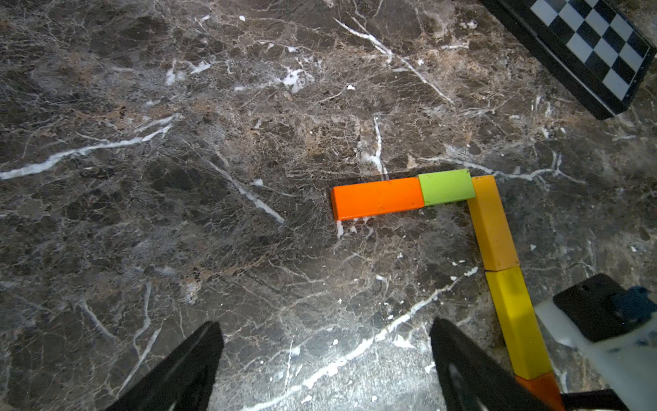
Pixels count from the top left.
Report the depth value at the spot at pixel <219, 199>.
(A) 9.6 centimetres (B) 92.8 centimetres (C) 43.6 centimetres (D) 20.5 centimetres
Answer: (D) 20.5 centimetres
Is the spot at pixel <153, 27> at less than 50 centimetres from the camera?
(A) No (B) Yes
Answer: (B) Yes
Estimate the camera's range to the spot at pixel <359, 389>.
(A) 119.4 centimetres (B) 35.5 centimetres (C) 19.4 centimetres (D) 65.1 centimetres
Answer: (C) 19.4 centimetres
